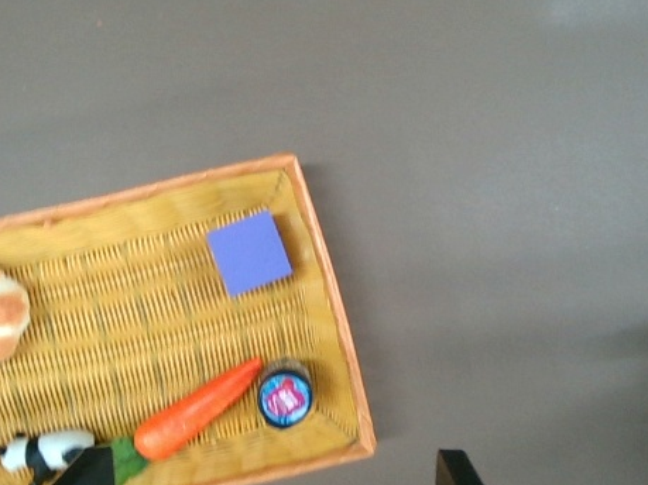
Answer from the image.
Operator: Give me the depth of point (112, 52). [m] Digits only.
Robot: 0.547
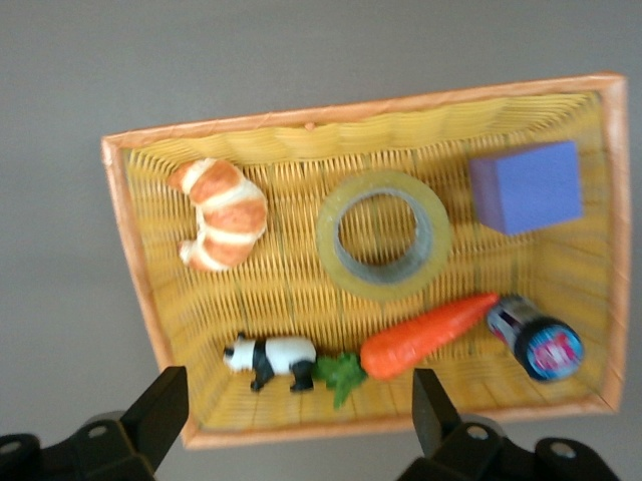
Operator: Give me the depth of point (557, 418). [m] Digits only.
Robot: 0.419
